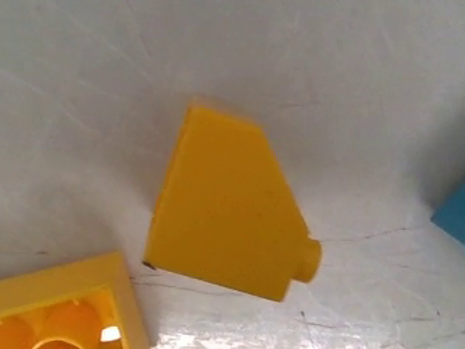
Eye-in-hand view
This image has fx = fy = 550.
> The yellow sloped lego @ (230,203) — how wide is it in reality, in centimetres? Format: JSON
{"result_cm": 2.8}
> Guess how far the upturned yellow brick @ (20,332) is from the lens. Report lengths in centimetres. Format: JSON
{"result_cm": 11.5}
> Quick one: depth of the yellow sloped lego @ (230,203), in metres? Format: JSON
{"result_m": 0.102}
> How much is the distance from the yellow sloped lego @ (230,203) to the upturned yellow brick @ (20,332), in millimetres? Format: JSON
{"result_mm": 54}
